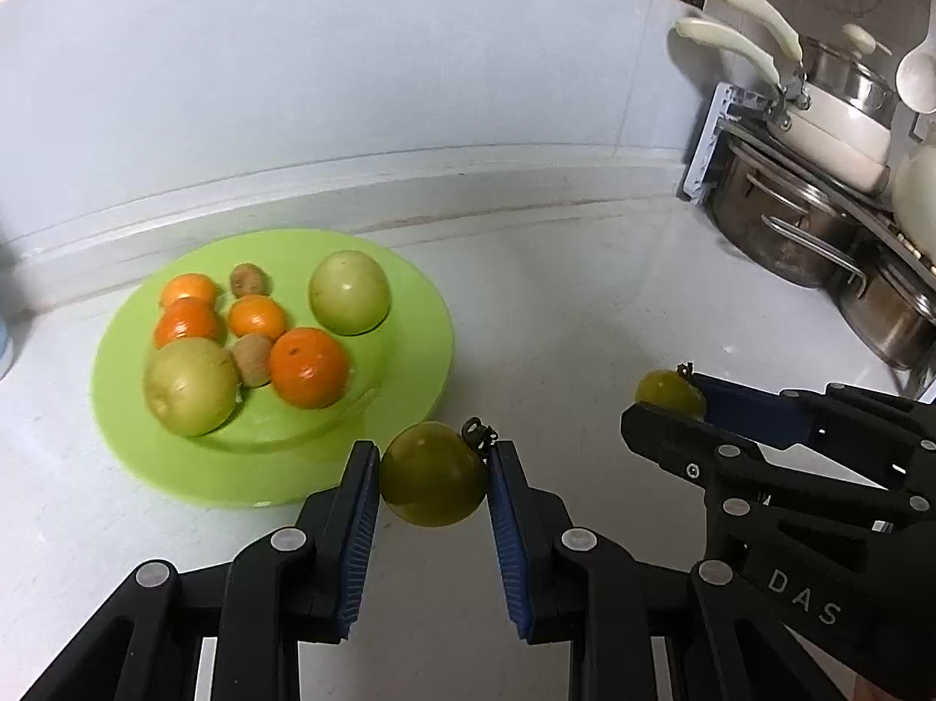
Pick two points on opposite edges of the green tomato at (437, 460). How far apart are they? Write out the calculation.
Actual span: about 2.8 cm
Edges: (435, 421), (443, 527)
Span in the image = sqrt((443 - 435)^2 + (527 - 421)^2) = 106 px
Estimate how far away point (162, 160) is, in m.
0.269
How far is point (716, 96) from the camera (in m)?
0.397
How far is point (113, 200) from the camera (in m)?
0.269
